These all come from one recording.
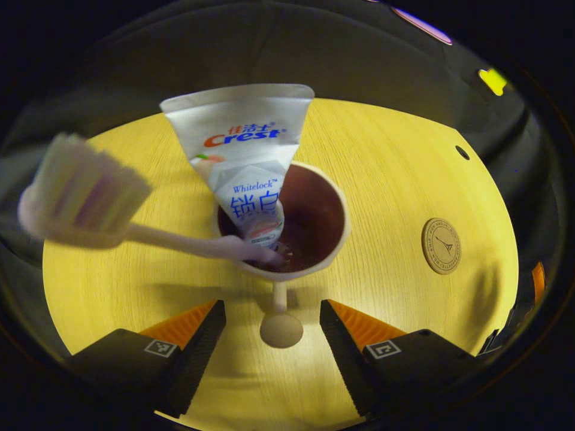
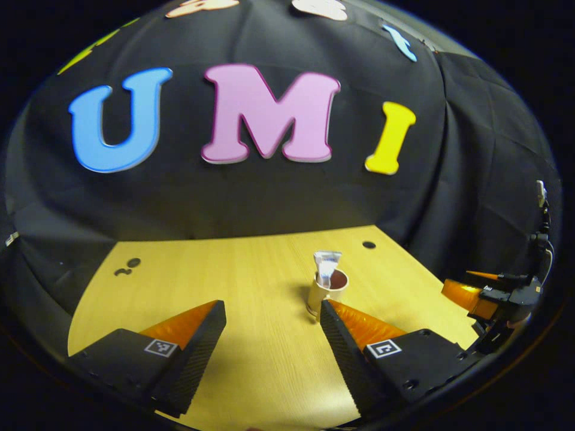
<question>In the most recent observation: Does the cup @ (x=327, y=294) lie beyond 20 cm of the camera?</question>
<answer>yes</answer>
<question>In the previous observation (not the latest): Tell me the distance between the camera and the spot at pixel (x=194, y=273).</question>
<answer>16.4 cm</answer>
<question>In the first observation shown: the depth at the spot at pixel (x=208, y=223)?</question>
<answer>19.1 cm</answer>
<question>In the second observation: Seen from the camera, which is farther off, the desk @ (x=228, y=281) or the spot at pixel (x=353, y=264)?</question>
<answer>the spot at pixel (x=353, y=264)</answer>
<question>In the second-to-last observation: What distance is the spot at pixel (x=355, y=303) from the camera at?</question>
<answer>17.1 cm</answer>
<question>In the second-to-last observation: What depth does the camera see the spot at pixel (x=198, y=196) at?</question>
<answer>20.3 cm</answer>
